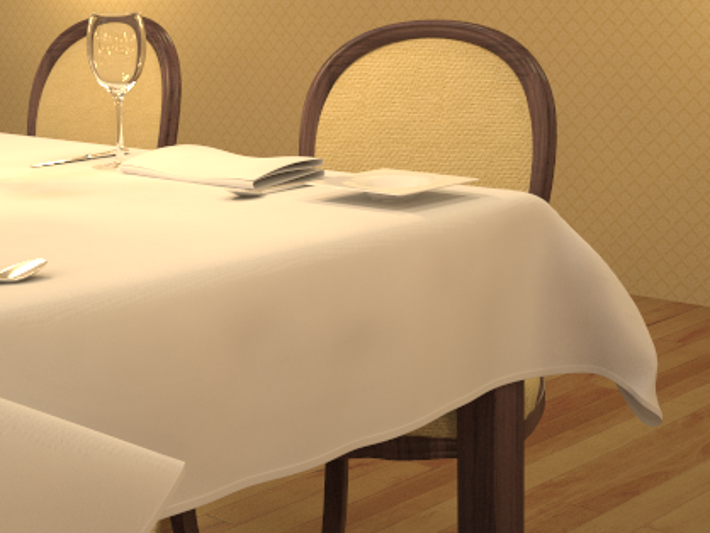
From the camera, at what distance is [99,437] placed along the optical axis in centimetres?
127

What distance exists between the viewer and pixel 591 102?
4.69 metres

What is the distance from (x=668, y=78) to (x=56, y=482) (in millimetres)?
3534

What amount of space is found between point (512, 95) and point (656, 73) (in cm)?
223

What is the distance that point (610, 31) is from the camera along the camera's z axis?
15.1ft

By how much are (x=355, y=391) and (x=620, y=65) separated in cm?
310

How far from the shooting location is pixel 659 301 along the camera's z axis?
15.2ft

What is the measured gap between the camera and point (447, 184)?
187 cm

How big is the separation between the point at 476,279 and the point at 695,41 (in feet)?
9.12

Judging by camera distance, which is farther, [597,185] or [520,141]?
[597,185]

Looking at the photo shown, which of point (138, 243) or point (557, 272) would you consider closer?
point (138, 243)

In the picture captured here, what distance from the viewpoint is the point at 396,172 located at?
1.98m

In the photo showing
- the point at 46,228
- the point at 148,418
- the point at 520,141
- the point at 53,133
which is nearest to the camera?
the point at 148,418

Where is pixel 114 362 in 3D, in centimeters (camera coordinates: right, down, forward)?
(-23, 9, 143)

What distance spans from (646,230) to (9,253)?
10.8ft

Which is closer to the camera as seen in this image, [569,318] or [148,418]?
[148,418]

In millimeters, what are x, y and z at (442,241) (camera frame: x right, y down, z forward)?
(104, -30, 1800)

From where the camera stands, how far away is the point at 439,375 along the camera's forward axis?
1.82m

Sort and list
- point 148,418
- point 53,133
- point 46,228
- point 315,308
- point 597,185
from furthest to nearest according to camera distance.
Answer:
point 597,185 → point 53,133 → point 46,228 → point 315,308 → point 148,418

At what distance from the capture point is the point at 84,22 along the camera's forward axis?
118 inches

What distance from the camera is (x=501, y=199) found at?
1917 millimetres

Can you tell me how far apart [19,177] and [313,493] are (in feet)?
3.75

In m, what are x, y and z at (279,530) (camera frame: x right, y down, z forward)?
(-0.14, 0.49, 2.85)
